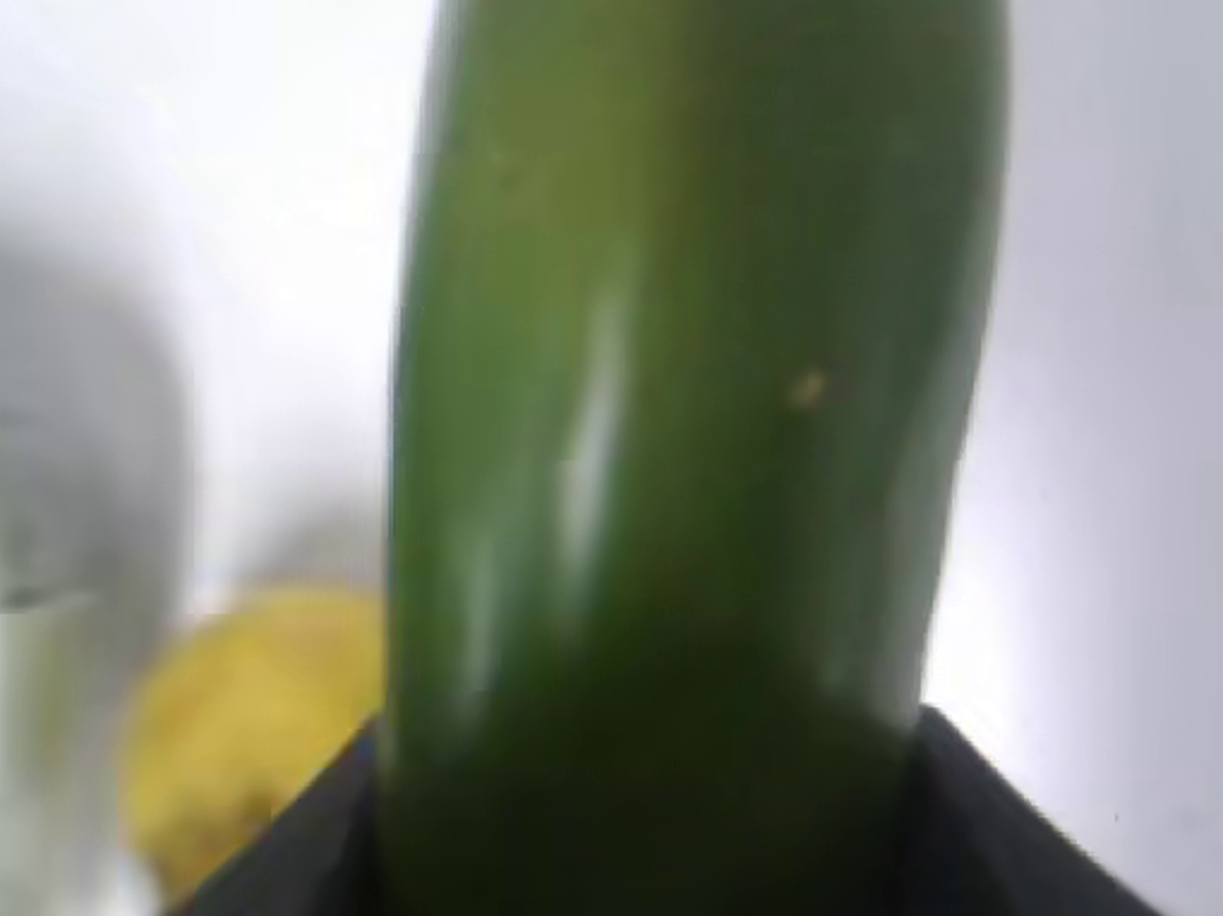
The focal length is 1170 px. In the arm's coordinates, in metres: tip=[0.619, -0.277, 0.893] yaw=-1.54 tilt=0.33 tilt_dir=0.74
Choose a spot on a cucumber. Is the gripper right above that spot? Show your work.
Cucumber: at (679, 480)
Spot straight below the gripper: (648, 778)
Gap right in the image ≈ 0.009 m
Gap up in the image ≈ 0.037 m
Image right, in the arm's axes = (cos(yaw), sin(yaw)) = (cos(-1.54), sin(-1.54)) = (0.031, -1.000)
Image up, in the arm's axes = (-sin(yaw), cos(yaw)) = (1.000, 0.031)
Move = gap right × image right + gap up × image up = 0.009 × (0.031, -1.000) + 0.037 × (1.000, 0.031) = (0.037, -0.008) m
New position = tip + move = (0.619, -0.277) + (0.037, -0.008) = (0.656, -0.285) m
Distance to move = √(0.037² + (-0.008)²) = 0.038 m
Lined up (within 0.02 m)? 0.038 ≥ 0.02, so no
